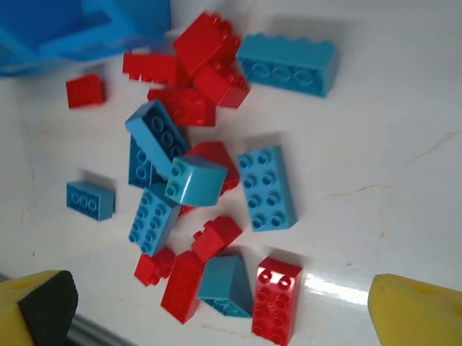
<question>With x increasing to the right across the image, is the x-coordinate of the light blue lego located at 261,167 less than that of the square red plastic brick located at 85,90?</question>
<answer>No.</answer>
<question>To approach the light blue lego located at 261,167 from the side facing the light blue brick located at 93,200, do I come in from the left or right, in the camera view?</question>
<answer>Left.</answer>
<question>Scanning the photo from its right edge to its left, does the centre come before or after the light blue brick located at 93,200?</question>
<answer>Before.</answer>
